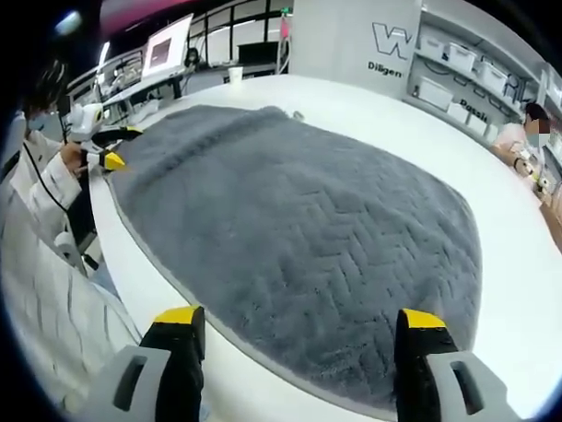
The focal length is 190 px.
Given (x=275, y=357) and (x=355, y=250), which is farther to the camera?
(x=355, y=250)

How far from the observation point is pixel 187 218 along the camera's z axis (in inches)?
7.16

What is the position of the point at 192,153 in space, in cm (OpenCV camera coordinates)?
(-14.0, -9.1, 27.4)

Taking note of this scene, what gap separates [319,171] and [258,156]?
3.42 inches

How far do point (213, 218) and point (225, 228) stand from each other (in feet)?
0.06

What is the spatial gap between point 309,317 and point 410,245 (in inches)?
4.71

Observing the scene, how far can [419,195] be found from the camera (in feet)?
0.69

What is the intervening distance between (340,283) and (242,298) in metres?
0.07

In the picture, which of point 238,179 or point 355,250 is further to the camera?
point 238,179

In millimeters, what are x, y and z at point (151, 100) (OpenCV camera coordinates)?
(-462, -392, 491)

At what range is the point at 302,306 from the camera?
12.3 centimetres

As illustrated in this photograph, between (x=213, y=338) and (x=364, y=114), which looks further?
(x=364, y=114)

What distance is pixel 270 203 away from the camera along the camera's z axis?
0.642 ft

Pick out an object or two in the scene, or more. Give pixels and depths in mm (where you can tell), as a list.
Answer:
- white counter (505, 269)
- towel (293, 223): 177 mm

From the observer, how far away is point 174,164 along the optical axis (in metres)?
0.25

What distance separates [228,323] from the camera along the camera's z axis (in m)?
0.12

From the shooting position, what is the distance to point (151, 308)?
119mm

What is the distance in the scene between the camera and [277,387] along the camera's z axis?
0.09 m
